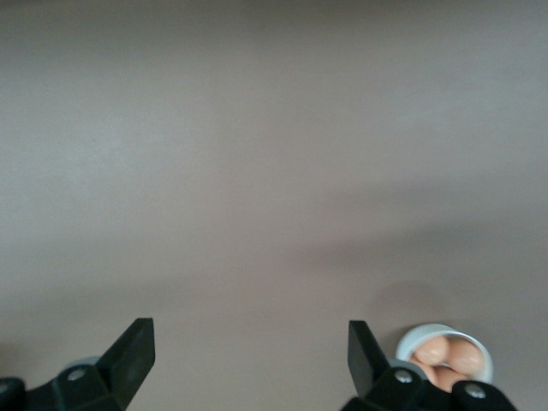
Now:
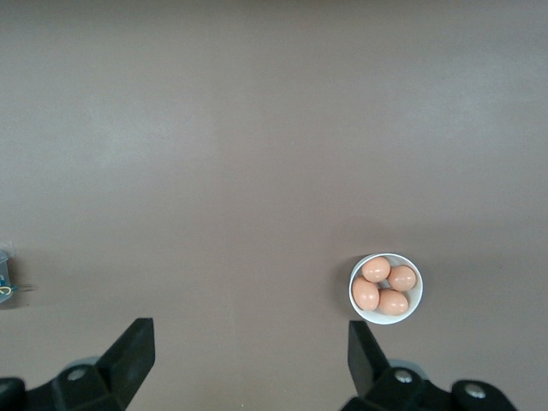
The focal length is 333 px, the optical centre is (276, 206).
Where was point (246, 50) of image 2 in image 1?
[258, 89]
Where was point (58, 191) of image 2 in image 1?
[38, 271]
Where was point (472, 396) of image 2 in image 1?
on the gripper
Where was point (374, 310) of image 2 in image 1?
hidden
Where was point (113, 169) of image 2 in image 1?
[103, 241]
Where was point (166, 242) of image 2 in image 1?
[174, 325]
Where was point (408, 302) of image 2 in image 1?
hidden
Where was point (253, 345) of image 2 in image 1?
out of view
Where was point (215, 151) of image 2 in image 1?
[227, 214]
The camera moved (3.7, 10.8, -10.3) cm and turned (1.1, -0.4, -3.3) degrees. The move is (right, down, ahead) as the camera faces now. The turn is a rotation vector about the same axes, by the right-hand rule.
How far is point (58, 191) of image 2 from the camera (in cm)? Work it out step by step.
In image 1: (38, 271)
Lens distortion: small
With the camera's turn undone = (38, 271) rotated by (-1.1, 0.4, 3.3) degrees = (37, 264)
Disparity in y = 264 − 191 = 73 px
Pixels from centre = 264 − 206 = 58 px
Depth = (focal length × move down − pixels from centre × move ahead) / disparity = (333 × 10.8 − 58 × (-10.3)) / 73 = (3596.4 − (-597.4)) / 73 = 4193.8 / 73 = 57.4 cm
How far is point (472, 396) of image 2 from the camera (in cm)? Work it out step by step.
In image 1: it moves with the camera, so can't triangulate
Estimated depth ≈ 9.2 cm
